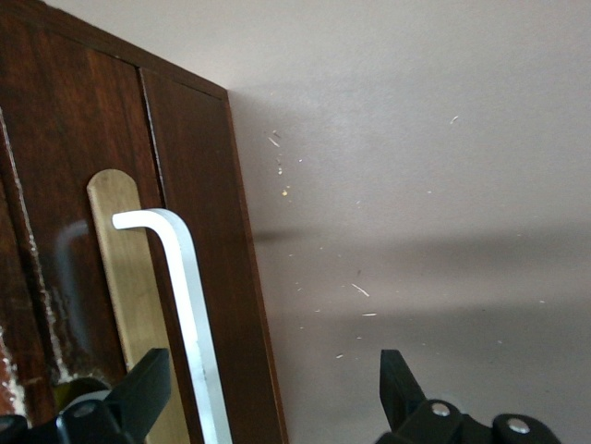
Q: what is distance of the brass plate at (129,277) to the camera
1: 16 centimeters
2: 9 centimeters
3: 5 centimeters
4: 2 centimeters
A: 1
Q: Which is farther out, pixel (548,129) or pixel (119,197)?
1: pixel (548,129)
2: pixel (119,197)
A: 1
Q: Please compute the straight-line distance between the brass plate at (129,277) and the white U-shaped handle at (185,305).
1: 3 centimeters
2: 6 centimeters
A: 1
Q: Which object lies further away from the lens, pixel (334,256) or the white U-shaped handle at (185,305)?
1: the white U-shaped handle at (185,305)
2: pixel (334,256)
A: 2
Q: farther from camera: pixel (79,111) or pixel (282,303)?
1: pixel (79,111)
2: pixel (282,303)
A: 2
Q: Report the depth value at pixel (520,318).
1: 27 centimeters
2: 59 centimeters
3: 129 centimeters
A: 1
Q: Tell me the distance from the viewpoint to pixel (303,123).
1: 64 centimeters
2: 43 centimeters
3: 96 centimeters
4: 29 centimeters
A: 4
